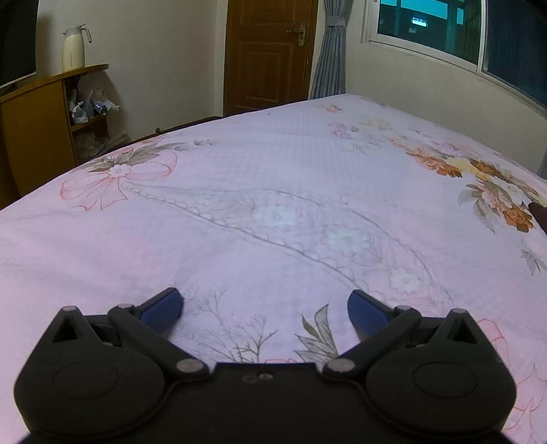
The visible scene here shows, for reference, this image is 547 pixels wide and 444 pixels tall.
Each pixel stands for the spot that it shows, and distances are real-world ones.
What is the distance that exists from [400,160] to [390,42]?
1.703 m

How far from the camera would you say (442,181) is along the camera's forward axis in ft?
0.958

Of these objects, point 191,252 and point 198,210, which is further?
point 198,210

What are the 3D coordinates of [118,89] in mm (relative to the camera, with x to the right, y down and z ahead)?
(-1046, -921, 1353)

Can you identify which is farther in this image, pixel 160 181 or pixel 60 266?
pixel 160 181

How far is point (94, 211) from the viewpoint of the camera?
0.174m

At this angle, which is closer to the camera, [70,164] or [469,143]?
[469,143]

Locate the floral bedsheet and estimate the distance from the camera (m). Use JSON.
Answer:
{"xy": [273, 191], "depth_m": 0.215}

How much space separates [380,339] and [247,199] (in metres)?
0.154

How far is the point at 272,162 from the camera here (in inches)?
10.38

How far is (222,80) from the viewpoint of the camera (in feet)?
6.794

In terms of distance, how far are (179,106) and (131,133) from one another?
19.72 inches

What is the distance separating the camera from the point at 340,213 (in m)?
0.197

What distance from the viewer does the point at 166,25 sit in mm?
1395

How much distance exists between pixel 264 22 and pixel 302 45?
408mm

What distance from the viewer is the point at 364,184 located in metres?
0.243

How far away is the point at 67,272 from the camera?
12.1 cm

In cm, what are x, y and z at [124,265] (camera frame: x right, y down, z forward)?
(-9.0, 2.6, 13.6)
